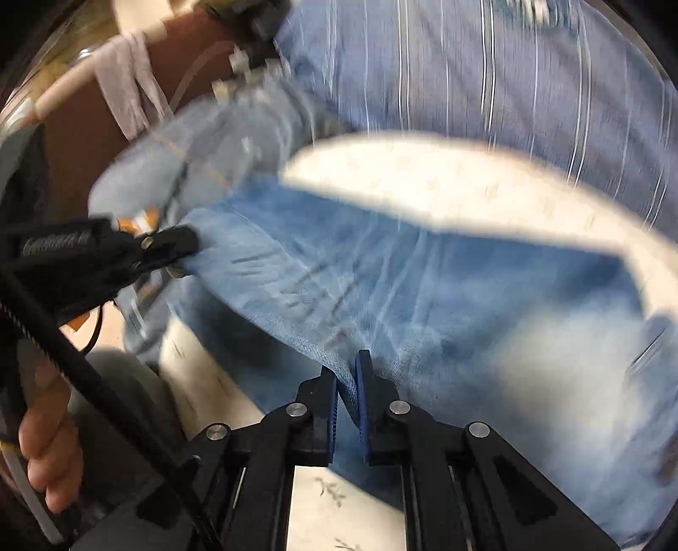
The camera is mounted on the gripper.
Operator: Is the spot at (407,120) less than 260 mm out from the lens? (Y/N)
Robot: N.
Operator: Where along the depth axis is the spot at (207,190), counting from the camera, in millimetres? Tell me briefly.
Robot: Measured from the camera, the spot at (207,190) is 314 mm away.
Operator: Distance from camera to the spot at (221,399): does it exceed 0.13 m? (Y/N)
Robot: Y.
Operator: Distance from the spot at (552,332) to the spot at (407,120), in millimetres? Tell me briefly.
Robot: Measured point to point, the spot at (407,120) and the spot at (552,332) are 373 mm apart.
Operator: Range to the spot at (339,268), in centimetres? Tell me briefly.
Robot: The spot at (339,268) has a depth from the camera of 16.5 cm.
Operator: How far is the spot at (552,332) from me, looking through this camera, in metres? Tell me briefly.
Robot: The spot at (552,332) appears at a camera distance of 0.128 m.
